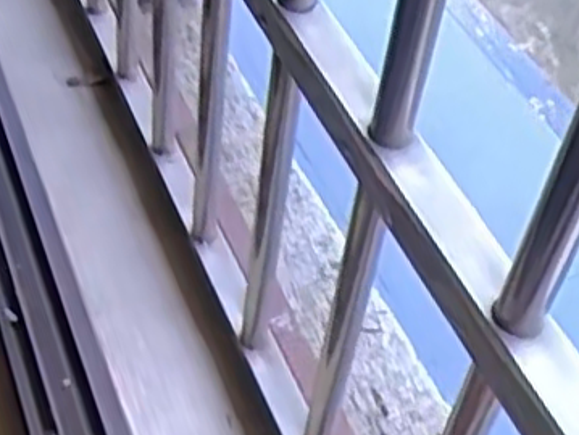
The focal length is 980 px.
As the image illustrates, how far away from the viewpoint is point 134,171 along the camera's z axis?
91.7cm

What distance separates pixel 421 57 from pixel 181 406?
0.350 metres

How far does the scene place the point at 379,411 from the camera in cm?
123.4

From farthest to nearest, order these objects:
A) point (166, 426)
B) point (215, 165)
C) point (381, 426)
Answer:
point (381, 426) > point (215, 165) > point (166, 426)

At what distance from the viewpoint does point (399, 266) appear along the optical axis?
1.512 m

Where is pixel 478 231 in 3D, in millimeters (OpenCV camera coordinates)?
(79, 6, 414)

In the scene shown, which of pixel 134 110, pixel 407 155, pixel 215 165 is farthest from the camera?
pixel 134 110

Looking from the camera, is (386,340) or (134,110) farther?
(386,340)

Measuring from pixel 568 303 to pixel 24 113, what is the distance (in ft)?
4.806

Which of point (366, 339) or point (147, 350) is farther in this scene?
point (366, 339)

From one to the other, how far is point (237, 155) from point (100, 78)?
638 millimetres

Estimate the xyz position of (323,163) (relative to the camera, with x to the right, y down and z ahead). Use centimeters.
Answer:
(5.0, -7.9, 145.8)

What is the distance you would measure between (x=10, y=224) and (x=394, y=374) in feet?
2.074

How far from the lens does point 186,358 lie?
2.271 feet

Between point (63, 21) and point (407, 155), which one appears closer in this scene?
point (407, 155)

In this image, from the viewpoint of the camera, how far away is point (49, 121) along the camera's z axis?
3.087 feet

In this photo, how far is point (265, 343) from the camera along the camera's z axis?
0.710 metres

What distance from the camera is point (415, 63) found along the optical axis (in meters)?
0.417

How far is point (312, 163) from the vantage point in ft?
4.799

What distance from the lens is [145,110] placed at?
0.878m

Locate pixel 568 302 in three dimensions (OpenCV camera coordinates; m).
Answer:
(0.594, 0.181, 2.112)

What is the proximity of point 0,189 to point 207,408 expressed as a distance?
28.7 centimetres

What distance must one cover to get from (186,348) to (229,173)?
2.805ft
